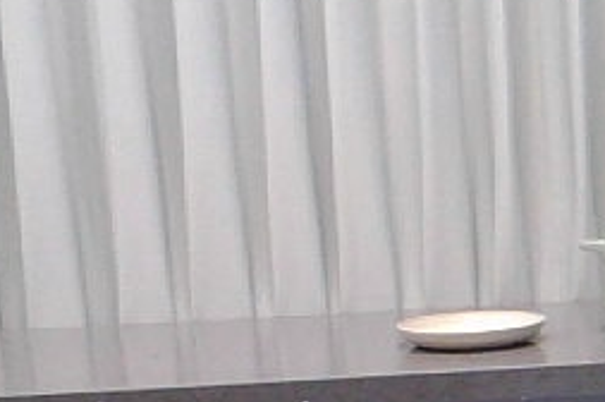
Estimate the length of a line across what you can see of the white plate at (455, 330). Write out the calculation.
True size ≈ 17.5 cm
Endpoints: (403, 335), (541, 324)
Size in the image = √((541 − 403)² + (335 − 324)²) = 138 px
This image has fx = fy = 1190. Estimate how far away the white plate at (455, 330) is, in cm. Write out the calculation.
Depth = focal length × true size ÷ size in the image = 1190 × 17.5 ÷ 138 = 150.9 cm
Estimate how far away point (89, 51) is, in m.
1.909
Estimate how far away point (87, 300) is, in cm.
197.9
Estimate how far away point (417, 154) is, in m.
1.933
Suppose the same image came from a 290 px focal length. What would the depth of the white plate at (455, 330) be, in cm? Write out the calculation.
Depth = focal length × true size ÷ size in the image = 290 × 17.5 ÷ 138 = 36.8 cm
